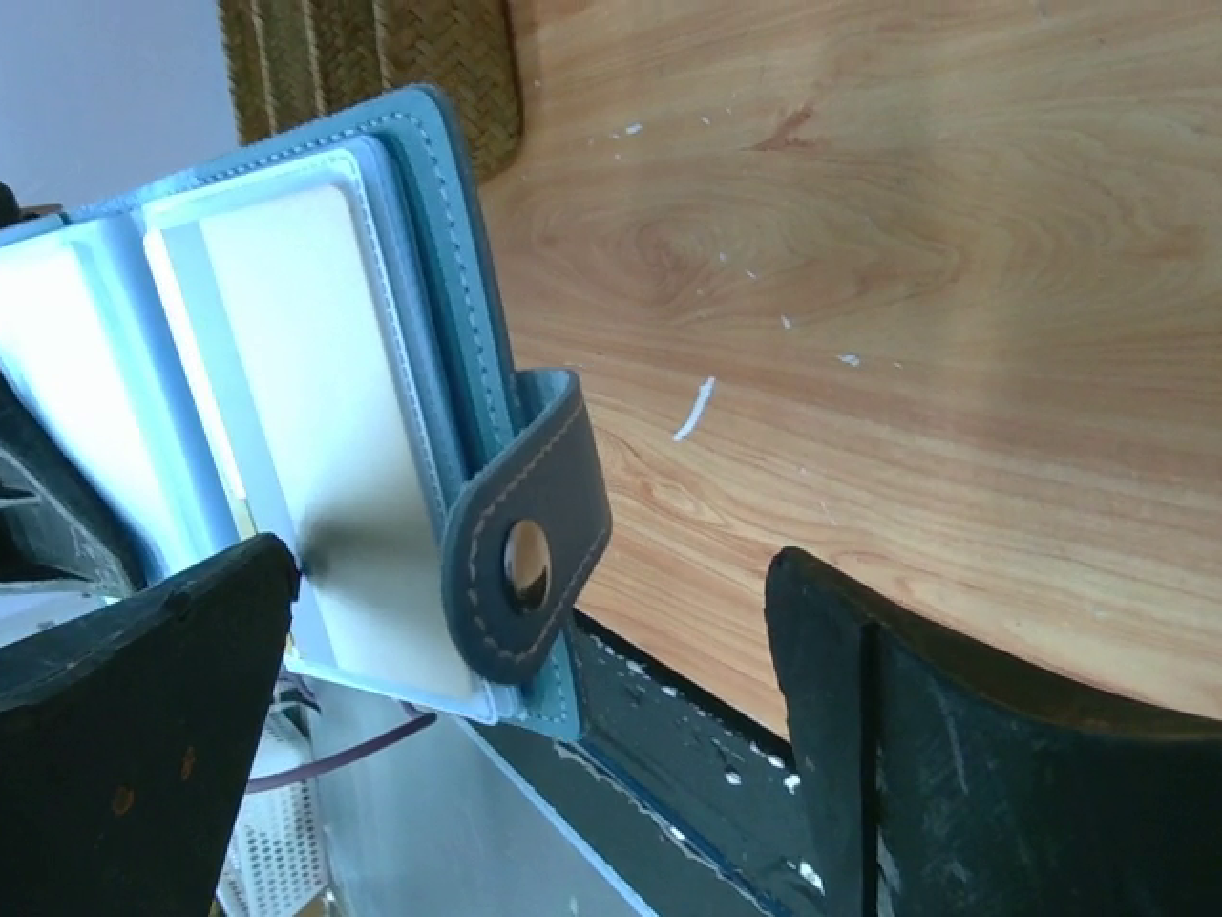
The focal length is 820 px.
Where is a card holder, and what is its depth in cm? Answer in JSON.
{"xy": [289, 396], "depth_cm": 13.6}
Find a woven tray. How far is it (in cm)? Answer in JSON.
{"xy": [321, 52], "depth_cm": 41.3}
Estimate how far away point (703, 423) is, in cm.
29.6
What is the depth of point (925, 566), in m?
0.230
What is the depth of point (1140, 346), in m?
0.176
